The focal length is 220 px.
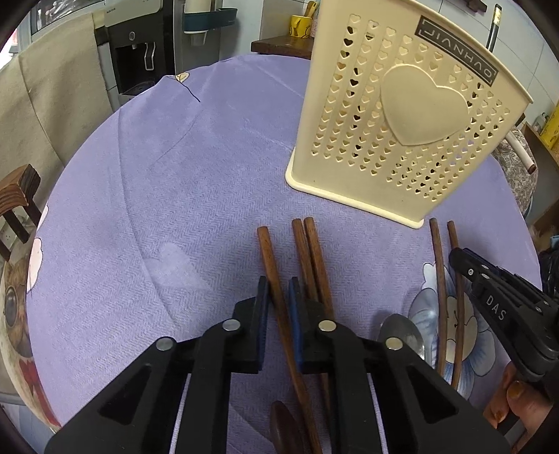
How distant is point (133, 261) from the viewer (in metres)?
0.122

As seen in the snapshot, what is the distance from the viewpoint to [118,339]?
9.4 cm

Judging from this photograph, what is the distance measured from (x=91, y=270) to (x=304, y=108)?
0.182 m

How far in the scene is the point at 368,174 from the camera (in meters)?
0.143

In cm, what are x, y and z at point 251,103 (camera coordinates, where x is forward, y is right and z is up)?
(23.2, -3.3, 14.8)

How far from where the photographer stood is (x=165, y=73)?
471mm

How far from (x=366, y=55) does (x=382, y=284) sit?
142mm

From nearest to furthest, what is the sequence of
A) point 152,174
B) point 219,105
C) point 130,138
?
point 152,174
point 130,138
point 219,105

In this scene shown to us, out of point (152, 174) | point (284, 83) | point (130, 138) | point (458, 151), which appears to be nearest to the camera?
point (458, 151)

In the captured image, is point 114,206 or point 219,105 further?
point 219,105

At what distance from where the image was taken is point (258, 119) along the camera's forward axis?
0.216m

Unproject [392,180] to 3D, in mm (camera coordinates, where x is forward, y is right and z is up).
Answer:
(139, 81, 33)

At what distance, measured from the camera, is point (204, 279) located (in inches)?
4.90

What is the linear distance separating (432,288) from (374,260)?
2.40 inches

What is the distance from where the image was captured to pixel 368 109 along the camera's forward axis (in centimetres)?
10.2

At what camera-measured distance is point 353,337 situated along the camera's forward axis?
68 mm

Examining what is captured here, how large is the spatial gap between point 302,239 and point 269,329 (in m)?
0.062

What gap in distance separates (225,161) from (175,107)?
128mm

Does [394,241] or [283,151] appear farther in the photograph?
[283,151]

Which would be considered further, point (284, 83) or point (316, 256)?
point (284, 83)

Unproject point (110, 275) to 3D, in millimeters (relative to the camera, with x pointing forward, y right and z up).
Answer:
(113, -114, -33)

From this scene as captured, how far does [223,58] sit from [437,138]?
86.0cm

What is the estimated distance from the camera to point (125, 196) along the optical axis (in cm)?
14.6
